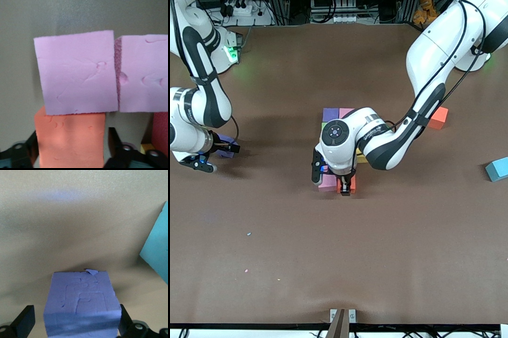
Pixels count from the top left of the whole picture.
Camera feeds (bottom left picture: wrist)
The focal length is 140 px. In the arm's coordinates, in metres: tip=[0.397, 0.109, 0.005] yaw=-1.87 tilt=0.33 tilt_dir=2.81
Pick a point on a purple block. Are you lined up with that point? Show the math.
Purple block: at (82, 304)
Where the gripper would land: (75, 300)
Error right in the image: about 0.009 m
Error up in the image: about 0.042 m (measured in the arm's xy plane; from this camera angle, the point appears below the landing spot)
Image right, in the arm's axes = (cos(yaw), sin(yaw)) = (cos(-1.87), sin(-1.87)) = (-0.295, -0.956)
Image up, in the arm's axes = (-sin(yaw), cos(yaw)) = (0.956, -0.295)
Move = error right * image right + error up * image up = 0.009 * (-0.295, -0.956) + 0.042 * (0.956, -0.295) = (0.037, -0.021) m
New position = tip + move = (0.397, 0.109) + (0.037, -0.021) = (0.434, 0.088) m
Distance to move = sqrt(0.037^2 + (-0.021)^2) = 0.043 m
Lined up (within 0.02 m)? 0.043 >= 0.02, so no
